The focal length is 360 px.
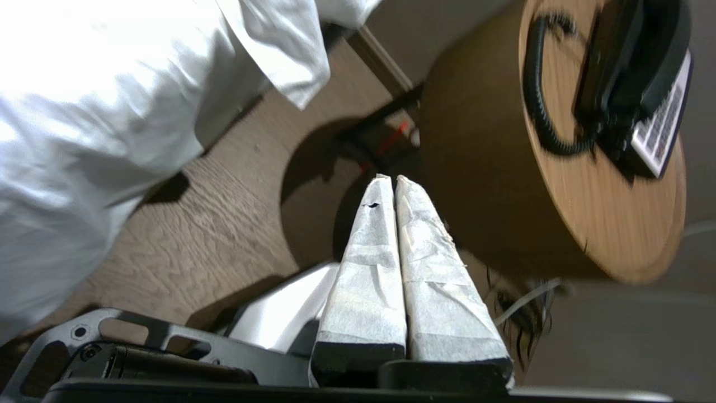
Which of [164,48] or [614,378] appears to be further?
[614,378]

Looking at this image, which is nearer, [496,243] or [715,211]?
[496,243]

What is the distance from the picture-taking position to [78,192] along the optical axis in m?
0.243

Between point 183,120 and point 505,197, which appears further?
point 505,197

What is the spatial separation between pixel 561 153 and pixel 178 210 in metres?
0.722

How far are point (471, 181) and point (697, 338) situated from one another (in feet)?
3.336

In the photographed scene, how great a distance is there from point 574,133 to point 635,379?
38.03 inches

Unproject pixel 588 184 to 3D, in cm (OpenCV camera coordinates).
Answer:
(26.6, -2.5, 41.7)

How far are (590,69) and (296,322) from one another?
53.8 centimetres

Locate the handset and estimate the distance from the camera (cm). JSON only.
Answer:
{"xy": [636, 64], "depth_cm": 41.0}

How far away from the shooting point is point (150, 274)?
0.745m

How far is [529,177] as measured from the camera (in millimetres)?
376

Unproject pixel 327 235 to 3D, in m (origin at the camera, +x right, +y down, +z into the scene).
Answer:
(-0.081, 0.078, 0.979)

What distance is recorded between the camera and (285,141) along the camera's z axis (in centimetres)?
92.3

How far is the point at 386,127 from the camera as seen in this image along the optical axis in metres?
1.070

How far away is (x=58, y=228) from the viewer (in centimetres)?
25.5

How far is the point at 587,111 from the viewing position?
0.411 metres

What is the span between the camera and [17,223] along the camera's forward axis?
0.222 m
